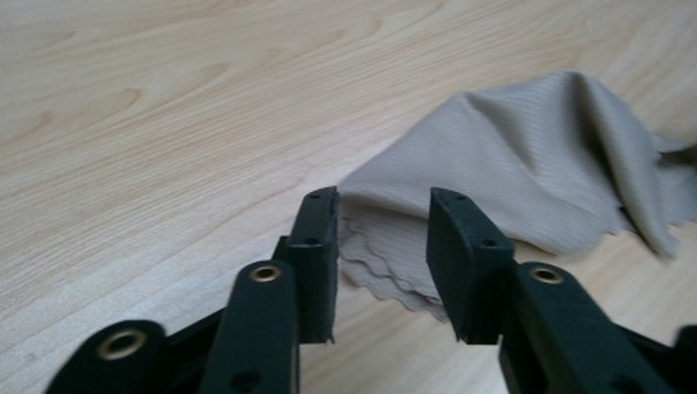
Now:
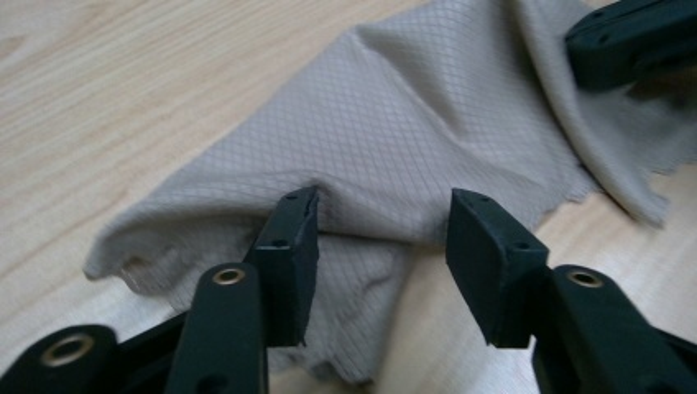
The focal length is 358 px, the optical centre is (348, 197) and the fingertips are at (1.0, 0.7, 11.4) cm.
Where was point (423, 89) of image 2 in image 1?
[511, 141]
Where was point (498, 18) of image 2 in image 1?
[570, 101]
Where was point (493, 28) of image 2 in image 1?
[566, 107]
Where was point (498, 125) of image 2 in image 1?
[563, 173]
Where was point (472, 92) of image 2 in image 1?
[547, 148]
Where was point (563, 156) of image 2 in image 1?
[609, 200]
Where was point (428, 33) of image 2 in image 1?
[518, 105]
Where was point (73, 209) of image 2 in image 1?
[269, 184]
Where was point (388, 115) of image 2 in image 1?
[488, 155]
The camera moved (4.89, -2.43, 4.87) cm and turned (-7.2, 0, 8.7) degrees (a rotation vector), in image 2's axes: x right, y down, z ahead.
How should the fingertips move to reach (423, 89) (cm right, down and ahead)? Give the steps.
Same point in image 1: (511, 141)
Lens distortion: small
With the camera's turn undone = (511, 141) rotated by (7.2, 0, -8.7) degrees = (502, 69)
Shift in x = 502 - 423 = 79 px
Pixels from centre = 502 - 348 = 154 px
Depth = (focal length * move right - pixels from centre * move ahead) / shift = (358 * 4.89 - 154 * 4.87) / 79 = (1750.62 - 749.98) / 79 = 1000.64 / 79 = 12.7 cm
Right of the camera = (x - centre x) * depth / focal length = (423 - 348) * 12.7 / 358 = 2.7 cm
Down from the camera = (y - centre y) * depth / focal length = (89 - 197) * 12.7 / 358 = -3.8 cm
From the fingertips = (right, down, depth) - fingertips = (2.7, -3.8, 12.7) - (1.0, 0.7, 11.4) = (1.7, -4.5, 1.3) cm
Would closing now pinch that exact spot? no
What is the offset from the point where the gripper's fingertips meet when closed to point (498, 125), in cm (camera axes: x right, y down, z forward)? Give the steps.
Same point in image 1: (563, 173)
Lens distortion: small
With the camera's turn undone = (563, 173) rotated by (7.2, 0, -8.7) degrees = (558, 94)
Shift in x = 558 - 498 = 60 px
Pixels from centre = 558 - 348 = 210 px
Depth = (focal length * move right - pixels from centre * move ahead) / shift = (358 * 4.89 - 210 * 4.87) / 60 = (1750.62 - 1022.7) / 60 = 727.92 / 60 = 12.1 cm
Right of the camera = (x - centre x) * depth / focal length = (498 - 348) * 12.1 / 358 = 5.1 cm
Down from the camera = (y - centre y) * depth / focal length = (125 - 197) * 12.1 / 358 = -2.4 cm
From the fingertips = (right, down, depth) - fingertips = (5.1, -2.4, 12.1) - (1.0, 0.7, 11.4) = (4.1, -3.1, 0.7) cm
Would closing now pinch that exact spot? no
